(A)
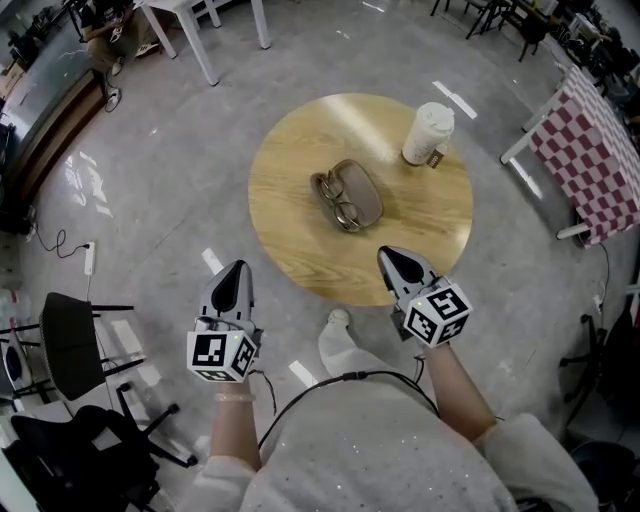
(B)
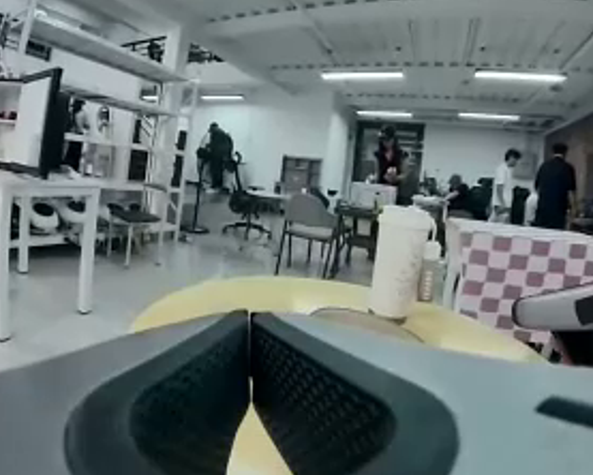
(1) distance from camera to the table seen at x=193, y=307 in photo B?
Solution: About 0.5 m.
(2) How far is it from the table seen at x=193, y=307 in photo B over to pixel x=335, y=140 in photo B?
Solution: approx 4.6 m
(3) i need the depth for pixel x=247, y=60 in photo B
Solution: Estimated at 4.4 m.
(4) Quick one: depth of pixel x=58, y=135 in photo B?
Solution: Maybe 1.4 m.
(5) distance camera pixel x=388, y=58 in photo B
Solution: About 4.4 m from the camera.
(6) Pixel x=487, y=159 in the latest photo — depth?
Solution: The depth is 4.9 m.
